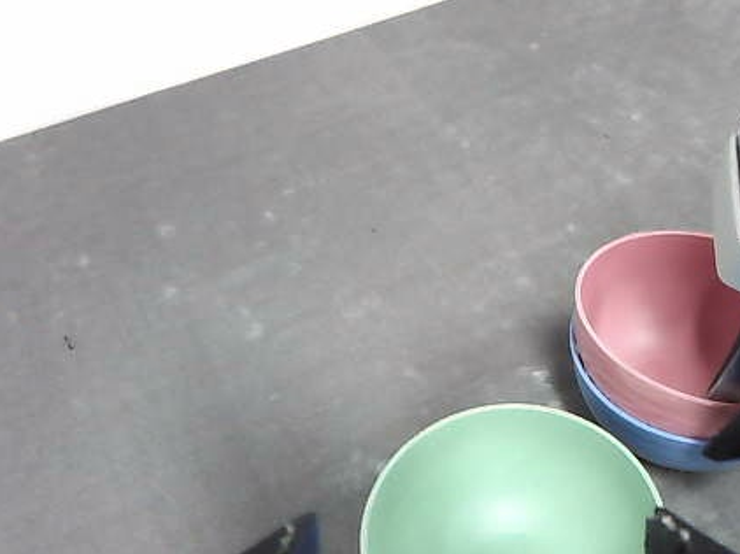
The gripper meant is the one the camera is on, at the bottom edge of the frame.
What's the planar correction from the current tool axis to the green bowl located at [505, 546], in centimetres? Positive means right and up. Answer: 1.3, -17.6
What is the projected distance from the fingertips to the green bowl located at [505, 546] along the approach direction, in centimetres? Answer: 27.3
